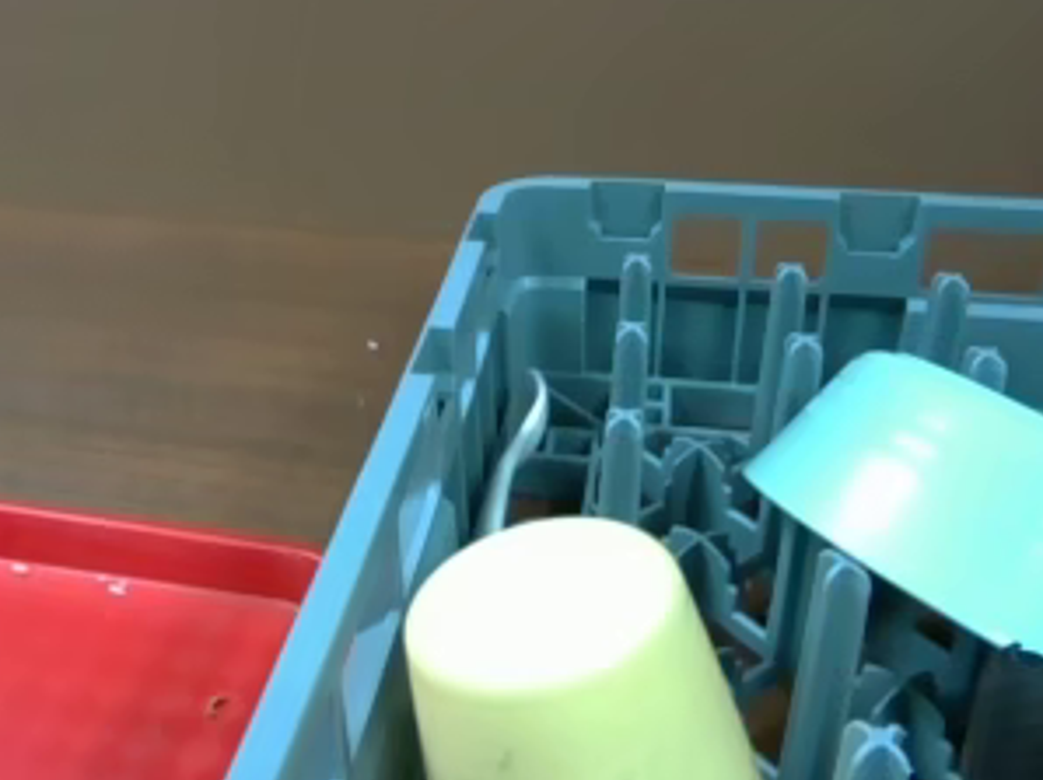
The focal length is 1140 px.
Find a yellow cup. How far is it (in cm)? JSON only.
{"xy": [593, 778], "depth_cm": 20.5}
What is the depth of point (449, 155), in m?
0.65
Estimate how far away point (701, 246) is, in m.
0.46
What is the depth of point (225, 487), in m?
0.45
